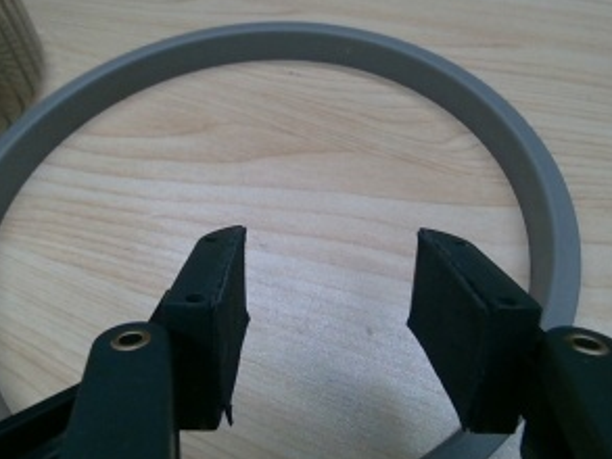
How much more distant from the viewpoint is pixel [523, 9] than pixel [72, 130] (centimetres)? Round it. 5
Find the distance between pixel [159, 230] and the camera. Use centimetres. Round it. 16
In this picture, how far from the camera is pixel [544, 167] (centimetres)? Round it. 16
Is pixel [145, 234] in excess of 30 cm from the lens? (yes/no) no
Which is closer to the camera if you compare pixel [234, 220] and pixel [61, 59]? pixel [234, 220]
